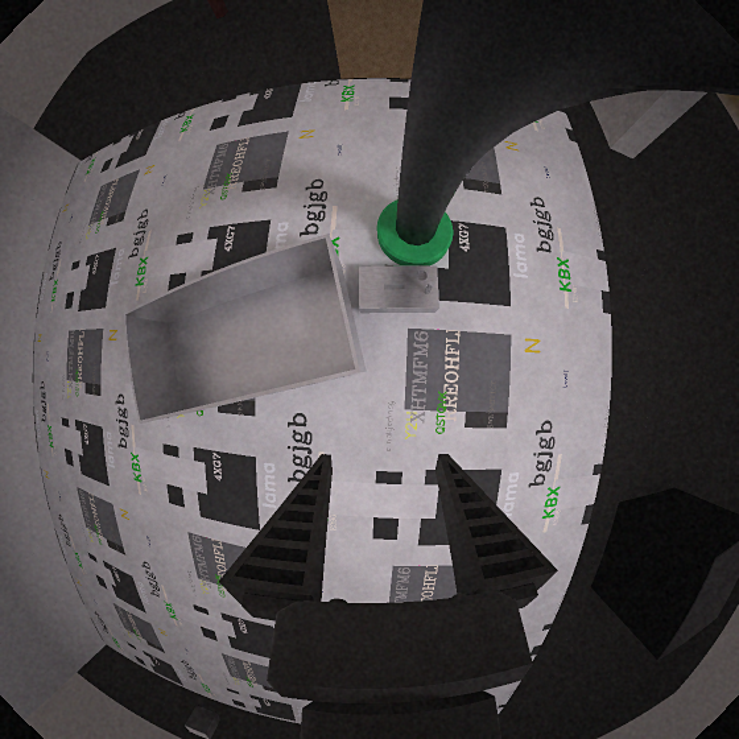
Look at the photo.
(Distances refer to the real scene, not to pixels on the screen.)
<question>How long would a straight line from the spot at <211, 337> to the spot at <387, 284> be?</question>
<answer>22.8 cm</answer>
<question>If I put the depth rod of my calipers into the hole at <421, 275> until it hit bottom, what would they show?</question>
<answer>0.6 cm</answer>
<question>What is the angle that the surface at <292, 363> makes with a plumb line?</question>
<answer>90°</answer>
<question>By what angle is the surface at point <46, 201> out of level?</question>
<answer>90°</answer>
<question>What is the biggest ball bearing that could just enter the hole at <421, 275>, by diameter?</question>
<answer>1.2 cm</answer>
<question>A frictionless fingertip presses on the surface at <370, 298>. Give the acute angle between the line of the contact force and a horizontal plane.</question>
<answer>90°</answer>
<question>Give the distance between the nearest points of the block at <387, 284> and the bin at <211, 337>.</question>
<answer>0.9 cm</answer>
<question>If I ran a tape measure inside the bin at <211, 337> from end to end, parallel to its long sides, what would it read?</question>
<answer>24.8 cm</answer>
